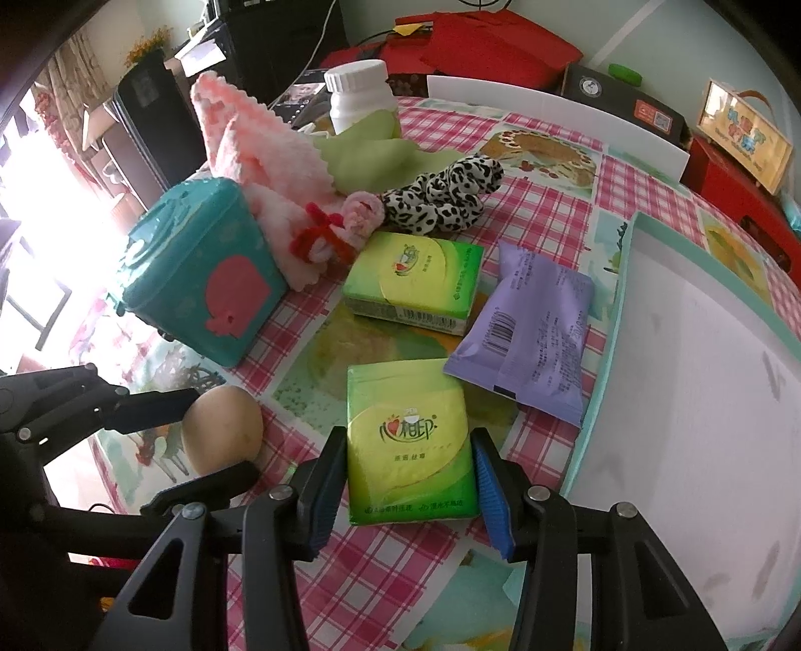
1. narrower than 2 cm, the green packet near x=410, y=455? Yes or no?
no
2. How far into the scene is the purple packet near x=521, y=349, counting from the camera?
Around 12.3 cm.
